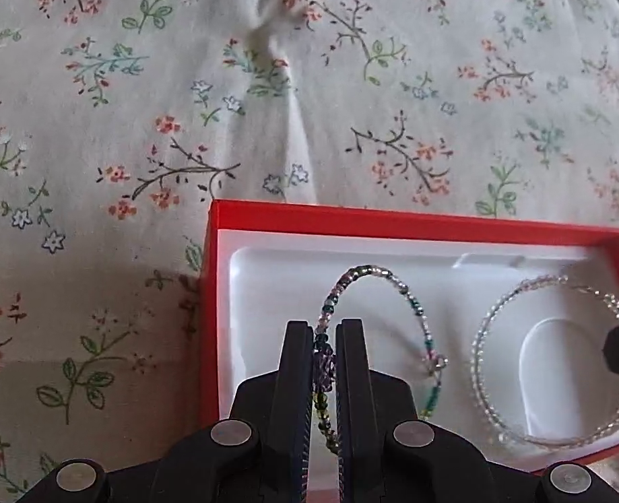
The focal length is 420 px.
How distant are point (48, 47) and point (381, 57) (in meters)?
0.186

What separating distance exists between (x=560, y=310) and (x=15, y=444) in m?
0.214

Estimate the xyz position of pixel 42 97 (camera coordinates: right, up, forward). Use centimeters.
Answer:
(-12.8, 7.0, 20.2)

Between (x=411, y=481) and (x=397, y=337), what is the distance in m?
0.091

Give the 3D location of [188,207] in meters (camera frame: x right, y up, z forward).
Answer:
(-0.050, 0.018, 0.199)

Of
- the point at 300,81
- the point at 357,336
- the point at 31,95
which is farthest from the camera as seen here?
the point at 300,81

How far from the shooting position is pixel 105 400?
15.7 centimetres

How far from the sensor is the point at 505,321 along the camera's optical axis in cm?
17.7

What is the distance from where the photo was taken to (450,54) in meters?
0.279

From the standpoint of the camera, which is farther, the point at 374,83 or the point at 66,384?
the point at 374,83

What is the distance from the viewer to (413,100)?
0.260 metres

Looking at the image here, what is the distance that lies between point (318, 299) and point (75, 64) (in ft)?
0.560

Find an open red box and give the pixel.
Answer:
(398, 221)

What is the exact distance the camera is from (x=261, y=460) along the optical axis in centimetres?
7.8

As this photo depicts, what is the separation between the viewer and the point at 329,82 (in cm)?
25.0

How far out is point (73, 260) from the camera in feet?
0.583

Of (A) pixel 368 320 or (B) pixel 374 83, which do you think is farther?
(B) pixel 374 83

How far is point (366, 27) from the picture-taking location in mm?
262

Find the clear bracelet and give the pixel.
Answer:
[492,319]
